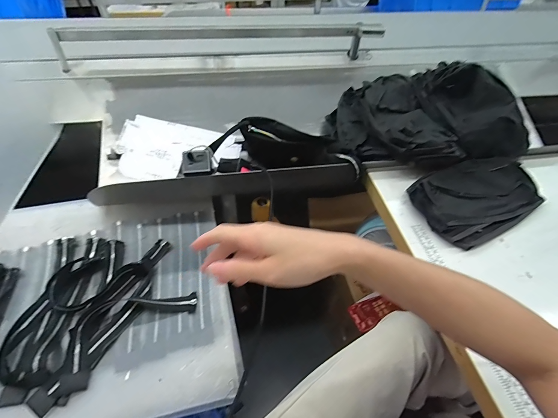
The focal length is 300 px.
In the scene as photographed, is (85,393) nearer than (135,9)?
Yes

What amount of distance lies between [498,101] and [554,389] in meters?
0.600

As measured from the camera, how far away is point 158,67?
84.0 cm

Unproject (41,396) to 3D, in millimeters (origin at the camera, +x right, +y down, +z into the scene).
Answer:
(-340, 268, 424)

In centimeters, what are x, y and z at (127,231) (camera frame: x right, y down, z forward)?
(-32.7, 4.8, 64.0)

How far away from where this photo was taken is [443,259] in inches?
19.29

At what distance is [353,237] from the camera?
0.881ft

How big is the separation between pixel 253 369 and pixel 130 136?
0.966 meters

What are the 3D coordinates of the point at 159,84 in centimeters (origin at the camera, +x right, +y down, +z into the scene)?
(-32.1, -33.3, 79.4)

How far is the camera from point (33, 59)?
0.734m

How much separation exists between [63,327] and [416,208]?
0.659m

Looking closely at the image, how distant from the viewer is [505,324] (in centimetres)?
25.2

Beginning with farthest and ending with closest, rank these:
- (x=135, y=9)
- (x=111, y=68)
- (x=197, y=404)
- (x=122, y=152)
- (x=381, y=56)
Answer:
(x=135, y=9)
(x=381, y=56)
(x=111, y=68)
(x=122, y=152)
(x=197, y=404)

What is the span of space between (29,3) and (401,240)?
5.383 ft

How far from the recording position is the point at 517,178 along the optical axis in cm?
59.3

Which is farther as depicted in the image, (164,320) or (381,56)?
(381,56)

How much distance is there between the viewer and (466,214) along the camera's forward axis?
523 millimetres

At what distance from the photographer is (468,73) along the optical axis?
64.5 cm

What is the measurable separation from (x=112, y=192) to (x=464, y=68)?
0.838 m

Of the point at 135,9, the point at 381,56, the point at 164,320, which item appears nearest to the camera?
the point at 164,320

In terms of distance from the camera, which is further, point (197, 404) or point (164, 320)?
point (164, 320)

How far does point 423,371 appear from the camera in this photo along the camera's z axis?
1.611 ft

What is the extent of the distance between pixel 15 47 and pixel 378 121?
2.859 ft
